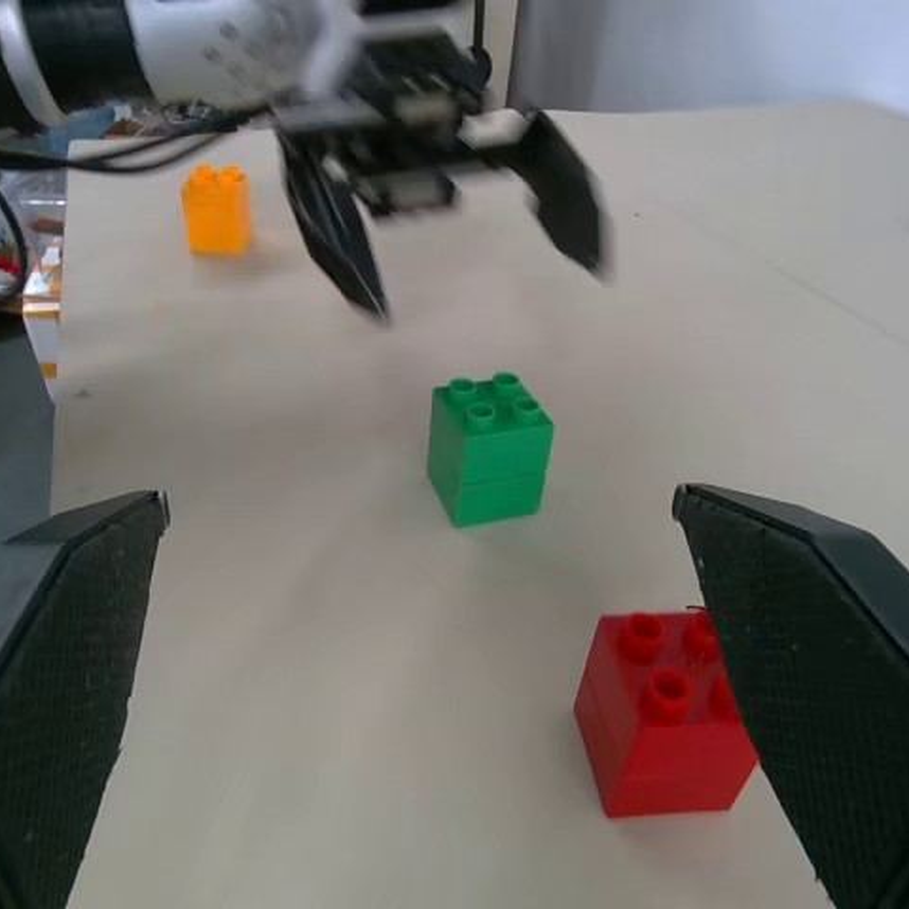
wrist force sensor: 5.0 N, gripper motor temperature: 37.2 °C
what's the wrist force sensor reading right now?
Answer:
the wrist force sensor reads 5.0 N.
What's the camera depth reading for the orange-yellow cube at [214, 209], in cm? Round it. Answer in a sentence.
Answer:
I'd say 41cm.
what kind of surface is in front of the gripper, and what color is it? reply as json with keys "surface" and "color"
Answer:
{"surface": "tabletop", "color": "off-white"}
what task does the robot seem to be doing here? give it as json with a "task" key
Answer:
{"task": "picking up or moving toy building blocks"}
width check, the orange-yellow cube at [214, 209] vs 7cm: is it wider
Answer:
no
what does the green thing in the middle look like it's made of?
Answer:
it looks like it's made of plastic.
